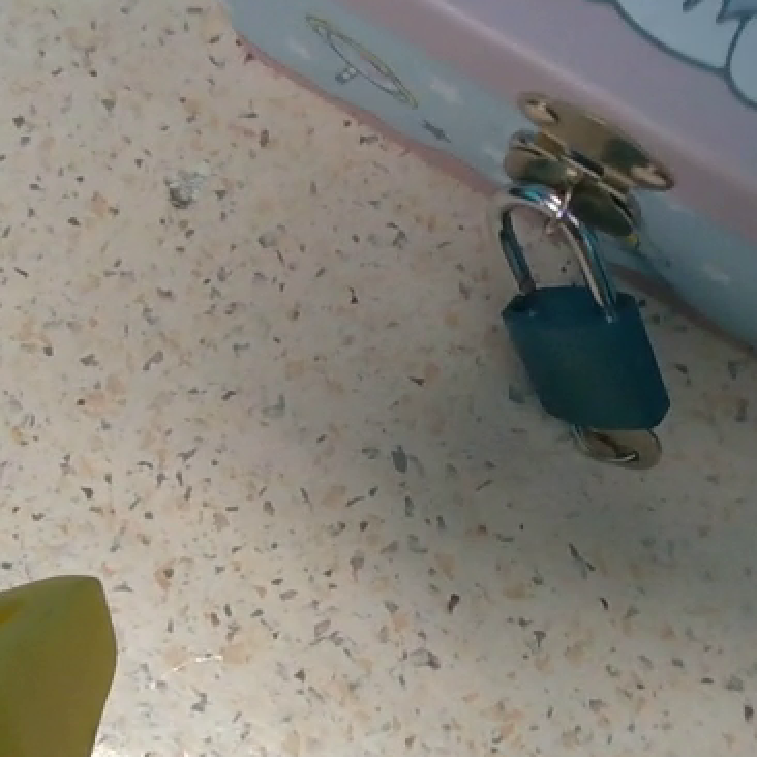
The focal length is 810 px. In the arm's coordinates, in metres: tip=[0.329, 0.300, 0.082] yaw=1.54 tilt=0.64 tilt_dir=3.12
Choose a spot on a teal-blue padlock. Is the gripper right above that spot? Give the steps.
Teal-blue padlock: at (580, 340)
Where the gripper would land: (443, 554)
Error right in the picture ≈ 0.024 m
Error up in the picture ≈ 0.038 m
Picture right, in the arm's axes = (cos(yaw), sin(yaw)) = (cos(1.54), sin(1.54)) = (0.031, 1.000)
Picture up, in the arm's axes = (-sin(yaw), cos(yaw)) = (-1.000, 0.031)
Move = error right * picture right + error up * picture up = 0.024 * (0.031, 1.000) + 0.038 * (-1.000, 0.031) = (-0.037, 0.025) m
New position = tip + move = (0.329, 0.300) + (-0.037, 0.025) = (0.292, 0.325) m
Distance to move = sqrt((-0.037)^2 + 0.025^2) = 0.045 m
Lined up (within 0.02 m)? 0.045 >= 0.02, so no
